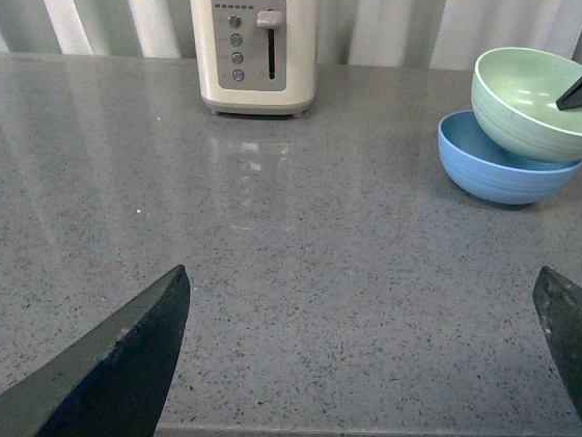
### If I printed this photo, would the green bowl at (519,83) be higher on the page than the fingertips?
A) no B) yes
B

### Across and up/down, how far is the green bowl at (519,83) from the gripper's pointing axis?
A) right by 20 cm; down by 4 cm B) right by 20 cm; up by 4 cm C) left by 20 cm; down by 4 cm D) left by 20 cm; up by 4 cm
A

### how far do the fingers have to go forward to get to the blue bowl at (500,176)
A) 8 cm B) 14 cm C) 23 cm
C

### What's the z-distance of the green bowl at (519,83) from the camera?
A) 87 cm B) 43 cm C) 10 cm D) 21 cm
B

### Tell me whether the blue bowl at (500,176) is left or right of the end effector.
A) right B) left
A

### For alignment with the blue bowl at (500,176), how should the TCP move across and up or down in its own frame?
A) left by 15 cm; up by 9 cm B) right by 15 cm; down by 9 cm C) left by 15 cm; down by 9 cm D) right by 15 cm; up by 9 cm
B

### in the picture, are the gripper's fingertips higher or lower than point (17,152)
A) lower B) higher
A

